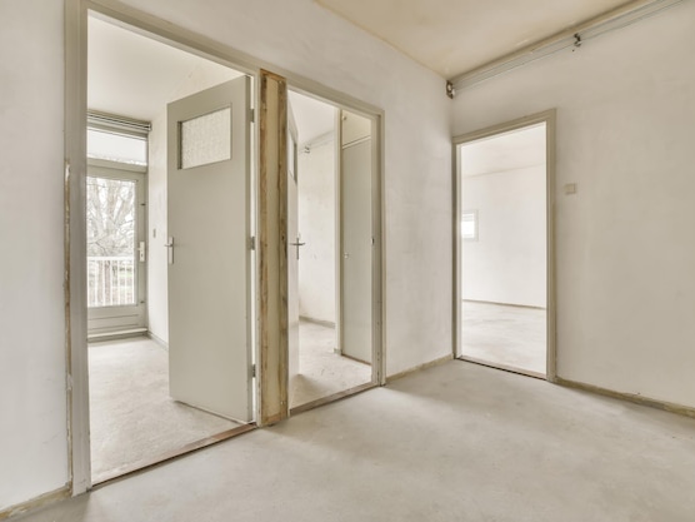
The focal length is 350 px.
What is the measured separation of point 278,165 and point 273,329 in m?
1.04

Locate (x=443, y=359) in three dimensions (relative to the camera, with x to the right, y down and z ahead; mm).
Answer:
(954, 978, 3456)

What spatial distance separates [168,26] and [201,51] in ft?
0.60

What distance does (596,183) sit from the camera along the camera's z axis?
2.61 m

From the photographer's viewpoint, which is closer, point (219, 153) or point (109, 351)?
point (219, 153)

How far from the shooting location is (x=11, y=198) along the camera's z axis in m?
1.48

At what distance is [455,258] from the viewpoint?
11.7ft

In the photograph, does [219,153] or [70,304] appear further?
[219,153]

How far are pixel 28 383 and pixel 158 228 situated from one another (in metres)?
3.08

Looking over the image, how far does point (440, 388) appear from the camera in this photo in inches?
110

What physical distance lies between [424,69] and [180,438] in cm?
349

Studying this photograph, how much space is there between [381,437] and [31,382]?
1680mm

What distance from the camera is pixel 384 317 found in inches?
114

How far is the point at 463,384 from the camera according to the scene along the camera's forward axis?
286 centimetres

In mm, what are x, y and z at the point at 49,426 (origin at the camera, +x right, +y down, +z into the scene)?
(-1248, 694, 1549)

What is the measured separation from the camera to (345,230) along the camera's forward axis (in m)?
3.76

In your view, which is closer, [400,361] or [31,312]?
[31,312]

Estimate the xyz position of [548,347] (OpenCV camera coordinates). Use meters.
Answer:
(1.68, 0.72, 2.87)

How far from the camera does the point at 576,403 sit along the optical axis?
8.00 ft

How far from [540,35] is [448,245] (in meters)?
1.90

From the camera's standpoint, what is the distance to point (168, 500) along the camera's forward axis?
157cm

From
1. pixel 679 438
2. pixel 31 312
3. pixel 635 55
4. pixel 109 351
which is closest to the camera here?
pixel 31 312

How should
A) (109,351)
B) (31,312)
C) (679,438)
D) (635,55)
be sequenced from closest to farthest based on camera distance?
(31,312)
(679,438)
(635,55)
(109,351)
